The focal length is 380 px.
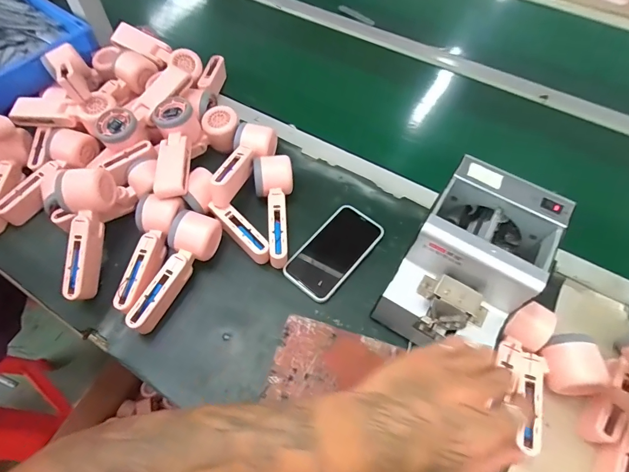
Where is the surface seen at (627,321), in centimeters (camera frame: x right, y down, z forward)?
(39.4, 10.8, 50.0)

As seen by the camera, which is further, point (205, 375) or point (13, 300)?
point (13, 300)

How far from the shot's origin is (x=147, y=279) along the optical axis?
0.466m

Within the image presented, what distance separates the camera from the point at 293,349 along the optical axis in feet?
1.386

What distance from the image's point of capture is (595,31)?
933mm

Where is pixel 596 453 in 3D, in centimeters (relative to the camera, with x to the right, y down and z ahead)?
(29.9, 23.2, 42.0)

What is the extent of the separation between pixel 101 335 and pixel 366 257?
0.359 metres

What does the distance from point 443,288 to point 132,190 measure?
0.432 meters

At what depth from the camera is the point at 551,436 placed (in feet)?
1.420

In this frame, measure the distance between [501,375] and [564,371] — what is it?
18.0 cm

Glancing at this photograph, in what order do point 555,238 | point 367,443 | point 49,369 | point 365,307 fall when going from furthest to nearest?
1. point 49,369
2. point 365,307
3. point 555,238
4. point 367,443

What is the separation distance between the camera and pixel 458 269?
0.432 meters

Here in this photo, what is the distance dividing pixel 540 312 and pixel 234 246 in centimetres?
38.5

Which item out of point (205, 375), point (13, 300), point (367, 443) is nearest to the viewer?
point (367, 443)

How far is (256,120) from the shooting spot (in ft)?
2.148

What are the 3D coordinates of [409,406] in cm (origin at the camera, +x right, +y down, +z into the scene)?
(6.8, 12.3, 27.7)

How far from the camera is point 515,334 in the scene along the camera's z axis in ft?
1.457

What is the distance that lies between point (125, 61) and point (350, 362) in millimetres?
559

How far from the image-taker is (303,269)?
507mm

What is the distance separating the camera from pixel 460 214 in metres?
0.476

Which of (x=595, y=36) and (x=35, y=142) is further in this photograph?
(x=595, y=36)

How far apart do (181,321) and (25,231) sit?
0.289m

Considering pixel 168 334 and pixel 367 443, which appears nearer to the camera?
pixel 367 443
